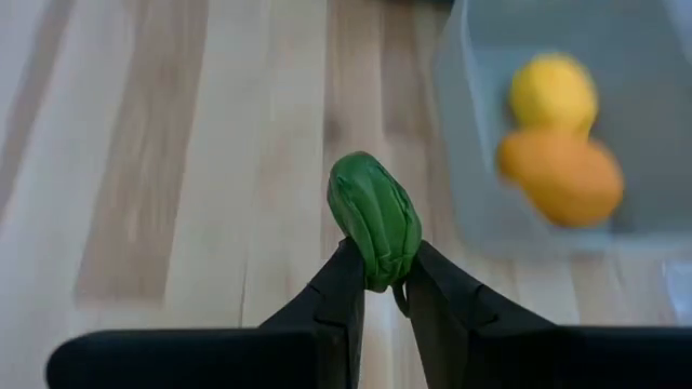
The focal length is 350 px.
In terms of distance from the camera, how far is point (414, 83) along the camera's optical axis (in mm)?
274

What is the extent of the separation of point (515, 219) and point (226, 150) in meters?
0.177

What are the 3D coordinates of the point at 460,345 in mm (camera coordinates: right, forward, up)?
(20, 62, -26)

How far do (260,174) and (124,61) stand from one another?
124 millimetres

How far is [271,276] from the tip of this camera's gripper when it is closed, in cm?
11.8

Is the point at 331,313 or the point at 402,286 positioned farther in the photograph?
the point at 402,286

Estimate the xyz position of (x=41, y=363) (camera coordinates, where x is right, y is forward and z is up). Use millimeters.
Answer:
(-155, 176, -84)

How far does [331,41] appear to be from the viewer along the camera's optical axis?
0.274 m

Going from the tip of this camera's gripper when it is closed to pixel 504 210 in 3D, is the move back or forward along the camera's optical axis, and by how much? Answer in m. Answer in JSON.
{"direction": "forward", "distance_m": 0.073}

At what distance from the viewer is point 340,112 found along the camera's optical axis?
25.4cm

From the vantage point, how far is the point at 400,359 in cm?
20.6

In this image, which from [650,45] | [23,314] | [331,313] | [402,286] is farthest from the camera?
[650,45]

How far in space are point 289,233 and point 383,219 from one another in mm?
133

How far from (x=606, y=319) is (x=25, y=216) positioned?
367 mm

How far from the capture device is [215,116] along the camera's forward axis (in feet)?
0.775

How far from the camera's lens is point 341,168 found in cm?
10.2

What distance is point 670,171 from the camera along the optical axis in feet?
0.730

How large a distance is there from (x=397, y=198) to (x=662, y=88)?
24.4 centimetres

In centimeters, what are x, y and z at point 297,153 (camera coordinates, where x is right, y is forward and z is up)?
(-3.5, 23.8, 2.9)

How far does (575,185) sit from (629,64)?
0.123 m

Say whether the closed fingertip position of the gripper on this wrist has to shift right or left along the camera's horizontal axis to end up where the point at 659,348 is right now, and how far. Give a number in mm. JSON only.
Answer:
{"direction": "right", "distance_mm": 20}

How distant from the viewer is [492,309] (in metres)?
0.064

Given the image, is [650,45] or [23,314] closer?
[23,314]

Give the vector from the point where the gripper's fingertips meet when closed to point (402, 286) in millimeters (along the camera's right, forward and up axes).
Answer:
(5, -9, -7)

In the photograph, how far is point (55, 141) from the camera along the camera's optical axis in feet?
0.697

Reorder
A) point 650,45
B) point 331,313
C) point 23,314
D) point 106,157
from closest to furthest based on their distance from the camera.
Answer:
point 331,313 → point 23,314 → point 106,157 → point 650,45

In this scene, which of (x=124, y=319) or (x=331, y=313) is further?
(x=124, y=319)
